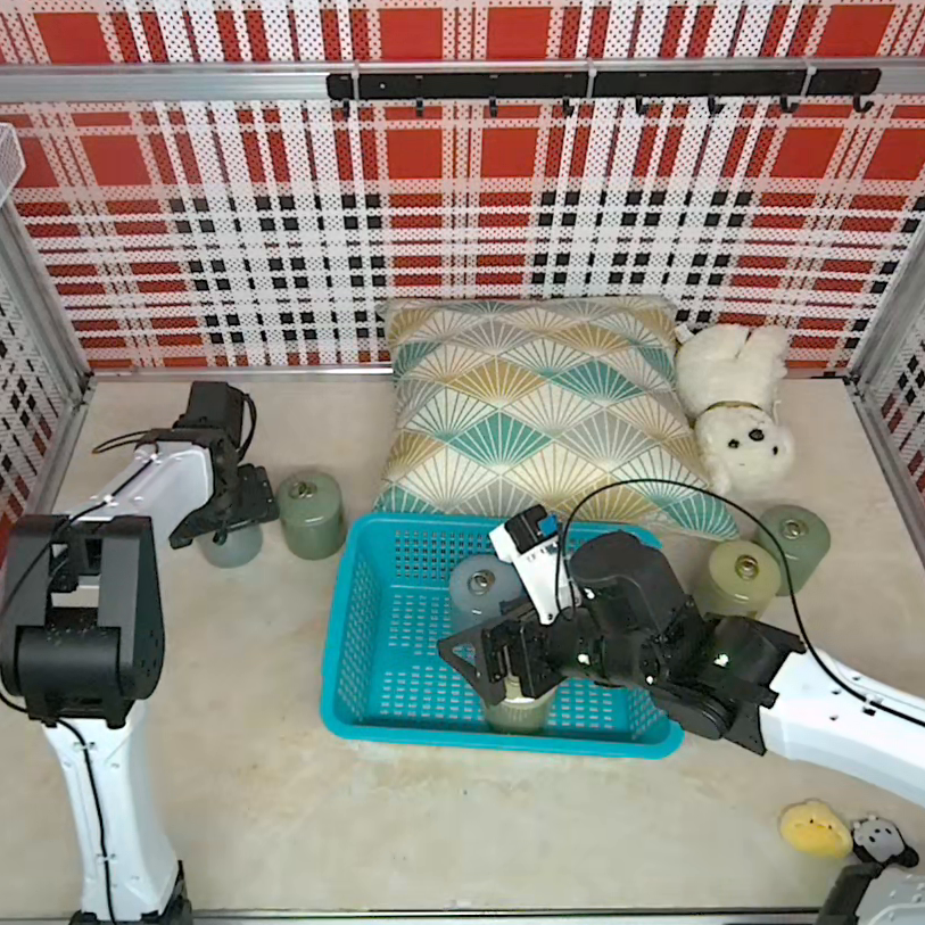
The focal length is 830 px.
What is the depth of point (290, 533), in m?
1.011
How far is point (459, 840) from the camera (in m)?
0.827
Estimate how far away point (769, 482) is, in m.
1.067
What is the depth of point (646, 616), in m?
0.586
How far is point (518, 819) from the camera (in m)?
0.839
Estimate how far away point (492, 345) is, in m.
1.043
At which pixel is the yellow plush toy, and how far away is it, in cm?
(811, 824), 81.1 cm
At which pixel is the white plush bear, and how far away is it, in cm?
(731, 381), 110.3 cm
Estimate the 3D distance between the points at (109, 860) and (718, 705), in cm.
45.5
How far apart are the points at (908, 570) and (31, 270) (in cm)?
119.6
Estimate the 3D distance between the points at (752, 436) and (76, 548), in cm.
79.7
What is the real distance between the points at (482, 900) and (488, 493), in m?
0.411
